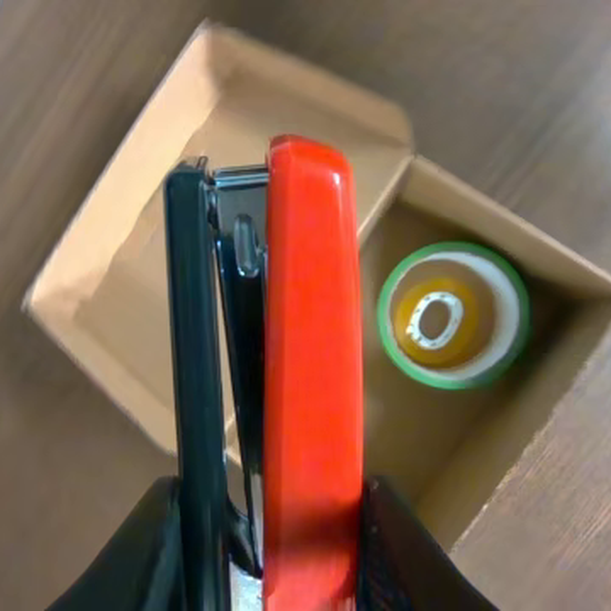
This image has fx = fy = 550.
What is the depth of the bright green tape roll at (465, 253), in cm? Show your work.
True size ≈ 9.0 cm
Edge pixels: (377, 316), (528, 316)
Apparent size = 528 - 377 = 151 px
Depth = focal length * true size / apparent size = 550 * 9.0 / 151 = 32.8 cm
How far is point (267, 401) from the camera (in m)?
0.079
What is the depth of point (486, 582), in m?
0.379
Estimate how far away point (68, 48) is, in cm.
42.4
